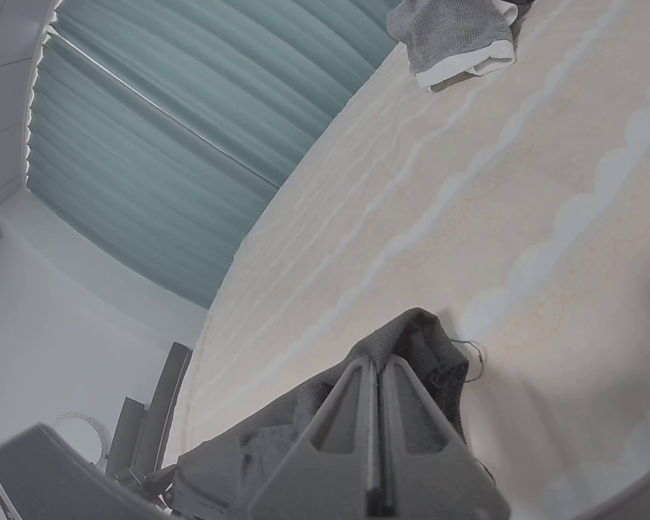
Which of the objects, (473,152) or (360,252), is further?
(360,252)

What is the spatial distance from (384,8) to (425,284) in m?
1.637

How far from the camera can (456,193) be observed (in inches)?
5.27

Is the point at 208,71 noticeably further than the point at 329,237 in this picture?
Yes

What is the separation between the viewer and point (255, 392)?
258mm

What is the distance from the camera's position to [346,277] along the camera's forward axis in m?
0.206

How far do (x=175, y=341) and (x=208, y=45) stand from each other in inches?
92.64

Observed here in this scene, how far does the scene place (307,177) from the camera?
667 mm

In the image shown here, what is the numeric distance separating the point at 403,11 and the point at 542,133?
0.946 ft

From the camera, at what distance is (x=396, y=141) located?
0.831ft

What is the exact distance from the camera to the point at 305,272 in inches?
11.71

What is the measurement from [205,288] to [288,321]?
2.346 m

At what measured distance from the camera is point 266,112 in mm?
1329

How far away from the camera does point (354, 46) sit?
41.98 inches

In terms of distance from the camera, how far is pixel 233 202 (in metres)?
1.742

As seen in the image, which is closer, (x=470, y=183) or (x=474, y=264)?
(x=474, y=264)

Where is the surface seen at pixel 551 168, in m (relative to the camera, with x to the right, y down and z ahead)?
(0.107, -0.042, 0.080)

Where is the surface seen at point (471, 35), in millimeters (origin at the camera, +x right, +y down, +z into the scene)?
(135, -221, 150)

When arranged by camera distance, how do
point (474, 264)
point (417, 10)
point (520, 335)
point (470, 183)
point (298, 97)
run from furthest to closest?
point (298, 97), point (417, 10), point (470, 183), point (474, 264), point (520, 335)

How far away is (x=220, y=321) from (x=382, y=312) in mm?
719

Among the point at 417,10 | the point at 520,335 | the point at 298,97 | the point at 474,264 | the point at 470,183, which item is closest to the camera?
the point at 520,335

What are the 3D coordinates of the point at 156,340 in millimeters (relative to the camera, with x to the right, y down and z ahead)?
(-1572, 755, 2046)

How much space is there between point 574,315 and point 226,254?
2.200 m
